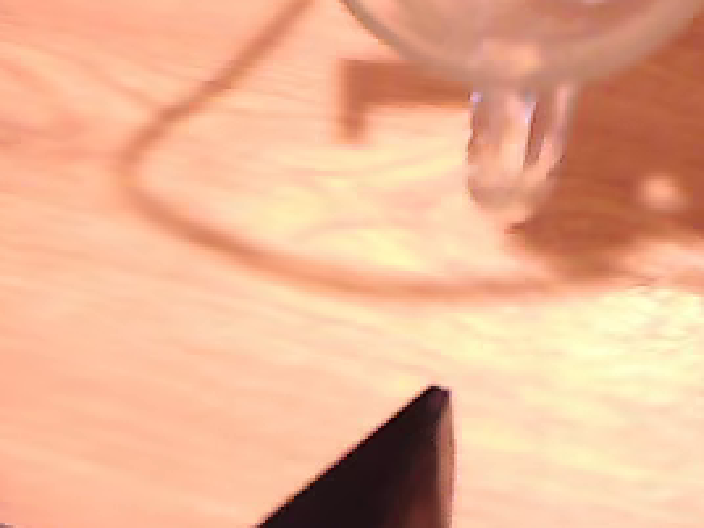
<question>Would the spot at (277, 334) be farther from the viewpoint than the spot at (411, 450)?</question>
<answer>Yes.</answer>
<question>Please report the distance between the lens and the spot at (38, 264).</question>
<answer>0.313 m.</answer>
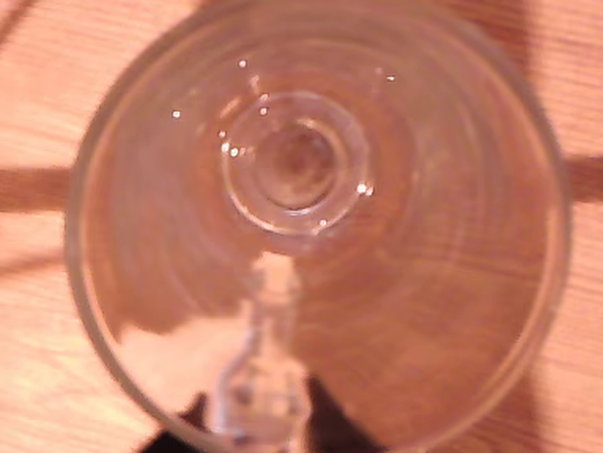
<question>Please report the distance between the lens and the spot at (247, 186).</question>
<answer>0.201 m.</answer>
